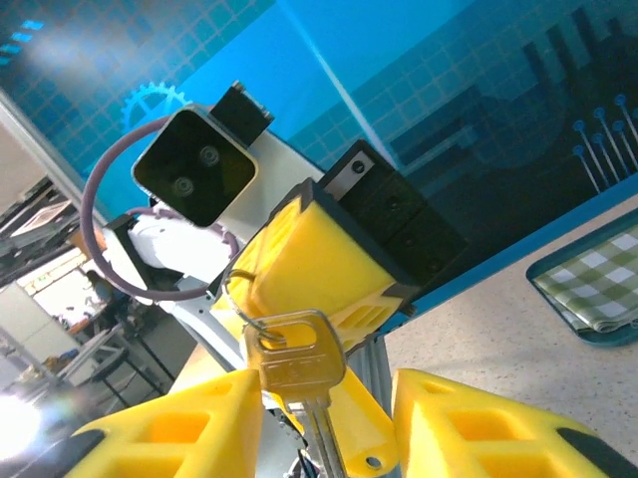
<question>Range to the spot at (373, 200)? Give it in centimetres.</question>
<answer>16.7</answer>
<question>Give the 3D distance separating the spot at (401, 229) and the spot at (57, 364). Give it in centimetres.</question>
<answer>400.2</answer>
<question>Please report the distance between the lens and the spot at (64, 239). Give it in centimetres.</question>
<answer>460.3</answer>
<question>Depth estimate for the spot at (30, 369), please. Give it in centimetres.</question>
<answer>313.4</answer>
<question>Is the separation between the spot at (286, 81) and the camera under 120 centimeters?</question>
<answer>yes</answer>
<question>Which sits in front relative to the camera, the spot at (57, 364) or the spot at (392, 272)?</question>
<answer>spot at (392, 272)</answer>
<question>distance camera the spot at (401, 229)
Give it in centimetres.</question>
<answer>16.3</answer>
